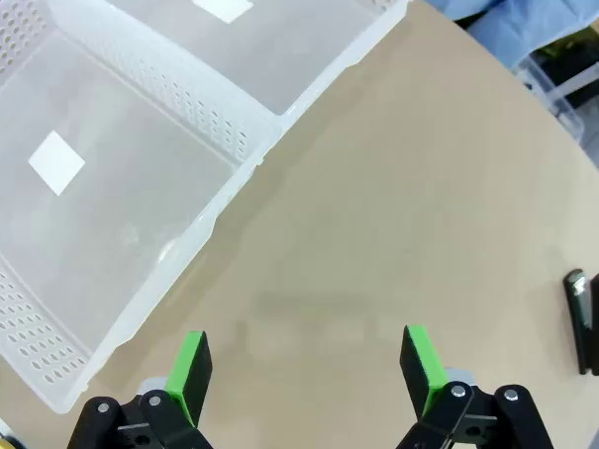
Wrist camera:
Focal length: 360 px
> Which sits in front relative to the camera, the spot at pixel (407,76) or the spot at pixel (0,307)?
The spot at pixel (0,307) sits closer.
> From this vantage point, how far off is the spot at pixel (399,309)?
About 27.0 centimeters.
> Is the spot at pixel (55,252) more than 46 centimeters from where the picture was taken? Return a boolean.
false
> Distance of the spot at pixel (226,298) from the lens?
I'd say 25.2 centimeters.
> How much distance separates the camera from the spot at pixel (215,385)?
24.0 centimeters, roughly.
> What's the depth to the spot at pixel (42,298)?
Estimated at 22.7 centimeters.
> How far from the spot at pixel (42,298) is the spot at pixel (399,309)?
28.4 centimeters
